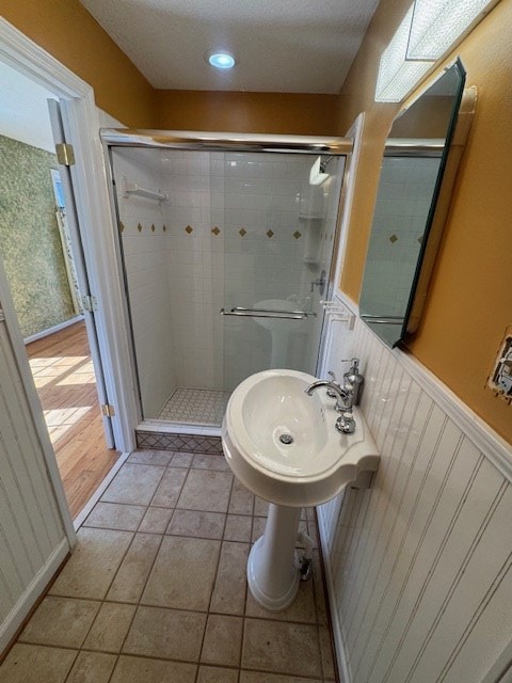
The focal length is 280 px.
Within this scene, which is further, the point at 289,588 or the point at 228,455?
the point at 289,588

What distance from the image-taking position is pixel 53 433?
6.69 ft

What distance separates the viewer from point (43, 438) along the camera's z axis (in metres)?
1.11

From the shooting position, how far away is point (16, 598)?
3.44 feet

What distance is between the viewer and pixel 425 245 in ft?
1.96

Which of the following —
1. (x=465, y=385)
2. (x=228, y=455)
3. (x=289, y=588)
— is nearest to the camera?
(x=465, y=385)

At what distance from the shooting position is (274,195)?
2.05 m

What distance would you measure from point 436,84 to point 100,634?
78.2 inches

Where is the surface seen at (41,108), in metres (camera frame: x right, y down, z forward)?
(-1.69, -1.83, 2.21)

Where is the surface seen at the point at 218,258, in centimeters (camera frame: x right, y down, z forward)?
(-30, -66, 225)

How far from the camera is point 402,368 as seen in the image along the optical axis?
72cm

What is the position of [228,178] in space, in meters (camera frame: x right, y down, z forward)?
(-0.20, -1.17, 2.02)

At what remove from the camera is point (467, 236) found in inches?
20.3

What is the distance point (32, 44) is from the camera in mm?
958

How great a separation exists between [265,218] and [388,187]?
134 cm

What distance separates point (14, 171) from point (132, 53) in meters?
2.69

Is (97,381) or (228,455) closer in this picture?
(228,455)

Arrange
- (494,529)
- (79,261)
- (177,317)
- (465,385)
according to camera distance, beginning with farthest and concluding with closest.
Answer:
(177,317) → (79,261) → (465,385) → (494,529)

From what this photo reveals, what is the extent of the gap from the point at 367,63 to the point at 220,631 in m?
2.41

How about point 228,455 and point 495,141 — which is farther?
point 228,455

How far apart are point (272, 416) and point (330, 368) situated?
0.57 metres

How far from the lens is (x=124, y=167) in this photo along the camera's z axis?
5.22ft

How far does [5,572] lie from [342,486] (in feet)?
4.02
